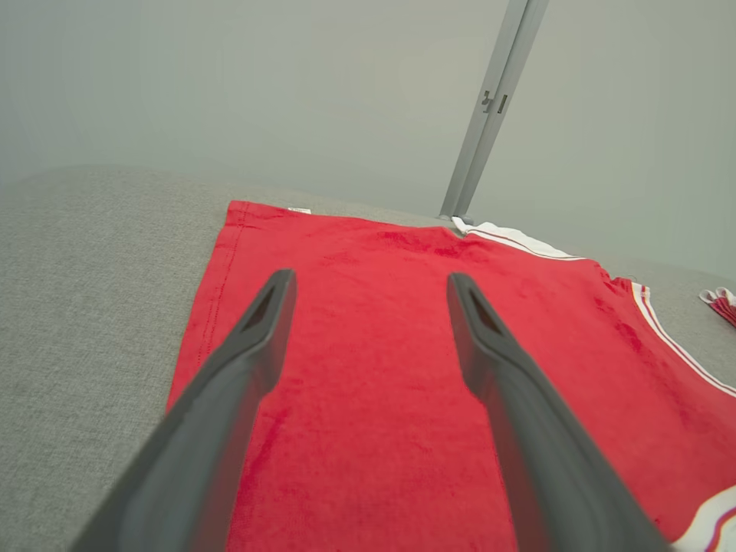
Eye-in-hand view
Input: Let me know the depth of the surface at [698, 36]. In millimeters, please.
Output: 642 millimeters
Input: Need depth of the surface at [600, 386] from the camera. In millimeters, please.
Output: 270 millimeters
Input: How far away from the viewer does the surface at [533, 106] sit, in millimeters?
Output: 702 millimeters
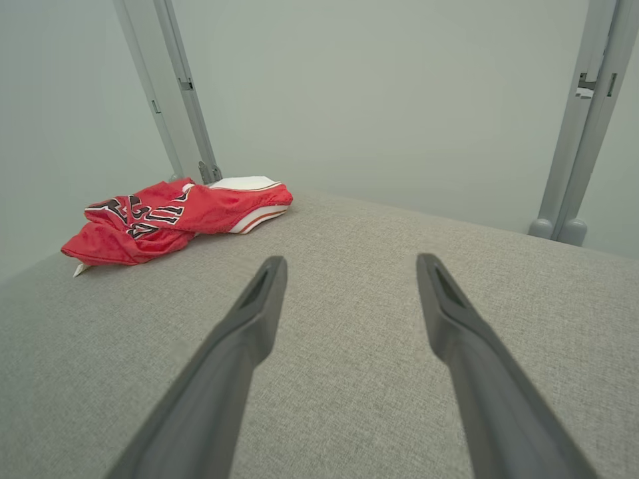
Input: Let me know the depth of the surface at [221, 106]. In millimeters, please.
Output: 934 millimeters
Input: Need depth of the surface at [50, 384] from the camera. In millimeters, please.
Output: 269 millimeters
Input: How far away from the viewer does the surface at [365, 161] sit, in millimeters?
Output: 755 millimeters
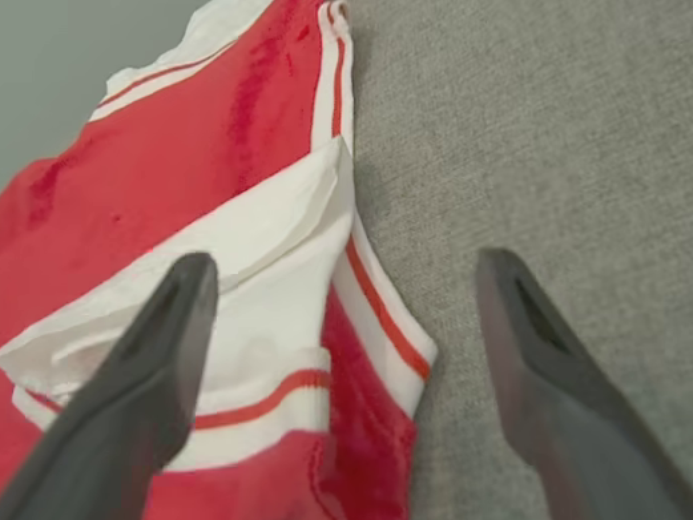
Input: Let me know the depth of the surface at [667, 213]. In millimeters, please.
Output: 133 millimeters
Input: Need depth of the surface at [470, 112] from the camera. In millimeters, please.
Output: 178 millimeters
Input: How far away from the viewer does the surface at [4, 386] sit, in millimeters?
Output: 265 millimeters
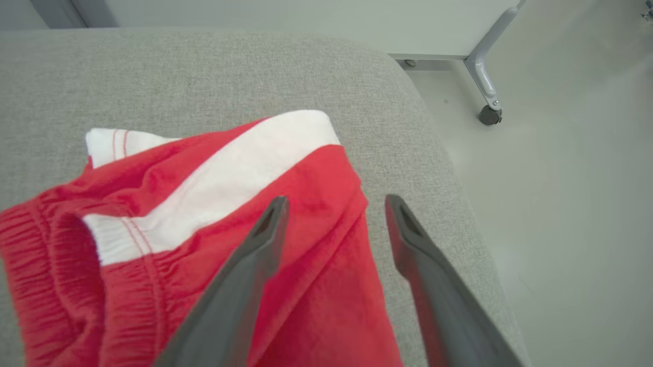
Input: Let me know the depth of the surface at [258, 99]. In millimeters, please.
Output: 176 millimeters
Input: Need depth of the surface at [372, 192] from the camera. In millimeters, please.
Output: 178 millimeters
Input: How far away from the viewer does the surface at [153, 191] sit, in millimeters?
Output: 131 millimeters
